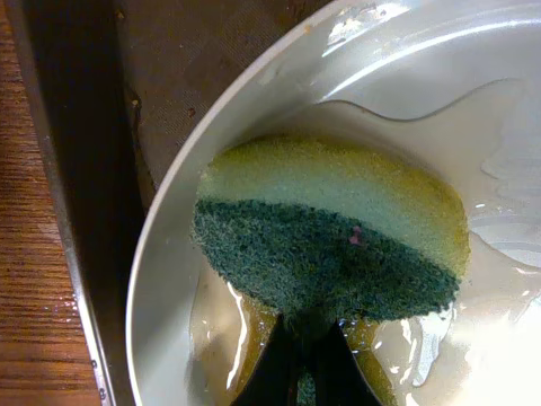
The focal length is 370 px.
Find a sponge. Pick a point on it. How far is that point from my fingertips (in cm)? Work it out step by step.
Where the fingertips would meet: pixel (307, 333), depth: about 9.5 cm
Sponge: pixel (330, 226), depth: about 7.4 cm
Ahead = object depth - fingertip depth = 7.4 - 9.5 = -2.1 cm
Right of the fingertips: about 0.5 cm
Down from the fingertips: about -2.9 cm
Total distance = sqrt(ahead^2 + right^2 + down^2) = sqrt((-2.1)^2 + 0.5^2 + (-2.9)^2) = 3.6 cm
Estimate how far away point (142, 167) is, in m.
0.097
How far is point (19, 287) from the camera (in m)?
0.113
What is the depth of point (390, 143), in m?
0.087
